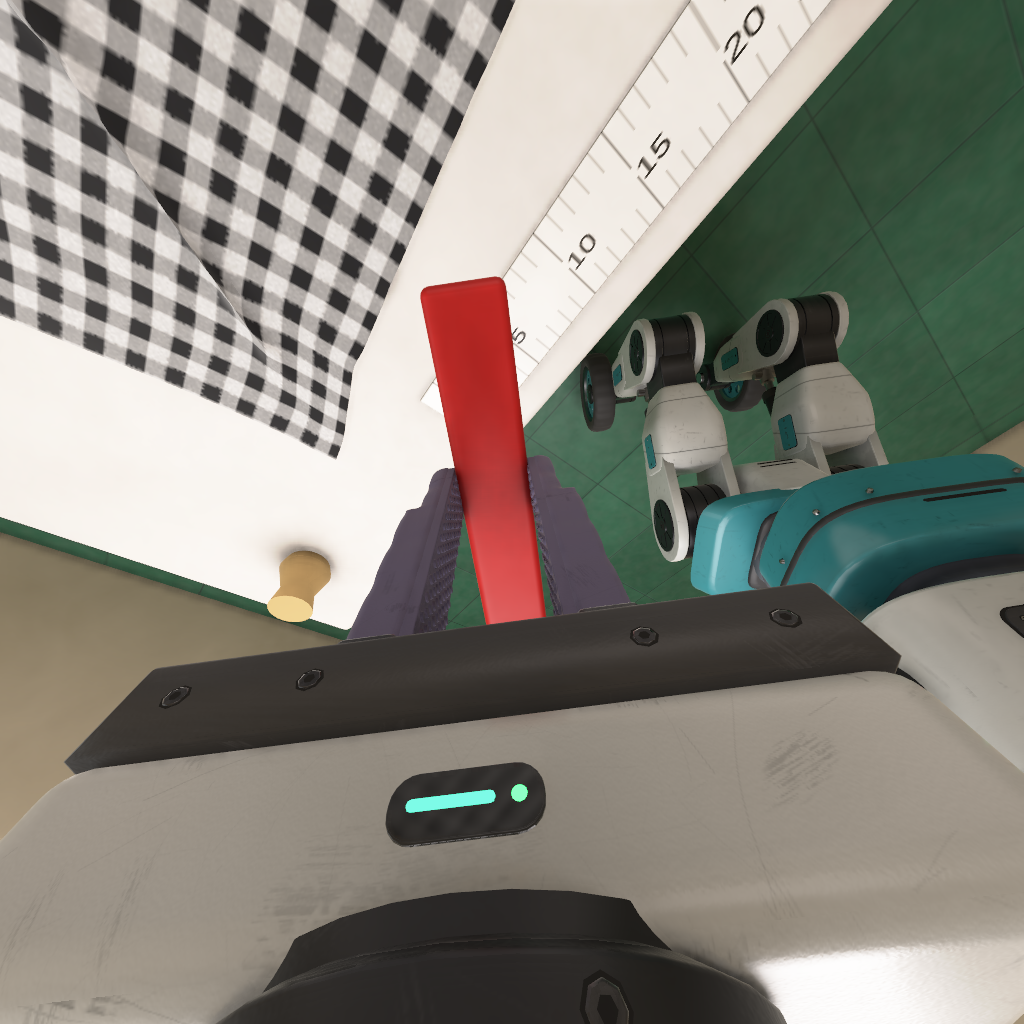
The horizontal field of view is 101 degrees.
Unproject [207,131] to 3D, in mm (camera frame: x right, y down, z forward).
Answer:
(-230, -288, 314)

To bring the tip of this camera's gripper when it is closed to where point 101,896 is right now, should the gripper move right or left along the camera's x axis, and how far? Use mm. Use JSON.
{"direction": "left", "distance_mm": 37}

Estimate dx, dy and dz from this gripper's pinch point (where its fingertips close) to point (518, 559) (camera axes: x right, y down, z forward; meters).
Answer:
(0.012, 0.039, 0.010)

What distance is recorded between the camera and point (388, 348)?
0.424m

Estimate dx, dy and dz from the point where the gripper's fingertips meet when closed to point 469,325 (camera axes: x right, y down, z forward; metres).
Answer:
(-0.009, -0.062, -0.039)

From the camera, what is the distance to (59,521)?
530mm

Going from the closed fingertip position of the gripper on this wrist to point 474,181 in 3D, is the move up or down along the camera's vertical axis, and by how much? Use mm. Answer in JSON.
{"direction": "up", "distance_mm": 261}

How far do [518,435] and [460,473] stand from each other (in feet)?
0.107

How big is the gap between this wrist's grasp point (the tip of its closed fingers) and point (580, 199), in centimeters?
30.0

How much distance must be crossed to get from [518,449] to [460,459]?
0.027m

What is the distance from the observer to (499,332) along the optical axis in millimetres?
170

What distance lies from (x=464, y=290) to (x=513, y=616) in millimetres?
163

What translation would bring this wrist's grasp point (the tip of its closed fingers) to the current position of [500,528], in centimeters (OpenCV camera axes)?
(0.3, 2.2, 0.1)

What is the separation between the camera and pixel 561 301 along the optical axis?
0.404m

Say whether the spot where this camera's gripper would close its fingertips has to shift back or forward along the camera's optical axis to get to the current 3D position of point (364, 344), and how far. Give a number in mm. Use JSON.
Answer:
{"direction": "forward", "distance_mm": 211}

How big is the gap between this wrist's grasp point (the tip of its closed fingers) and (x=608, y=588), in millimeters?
116

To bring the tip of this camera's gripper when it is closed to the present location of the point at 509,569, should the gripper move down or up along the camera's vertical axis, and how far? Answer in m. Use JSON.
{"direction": "down", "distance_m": 0.044}

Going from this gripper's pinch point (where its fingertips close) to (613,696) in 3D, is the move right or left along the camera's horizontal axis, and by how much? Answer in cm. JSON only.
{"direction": "right", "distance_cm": 2.4}

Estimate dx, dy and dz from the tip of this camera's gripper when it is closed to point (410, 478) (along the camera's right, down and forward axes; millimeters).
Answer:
(-120, -29, 320)

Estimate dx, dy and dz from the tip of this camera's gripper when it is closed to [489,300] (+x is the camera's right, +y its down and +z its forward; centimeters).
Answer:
(0.0, -7.1, -4.2)
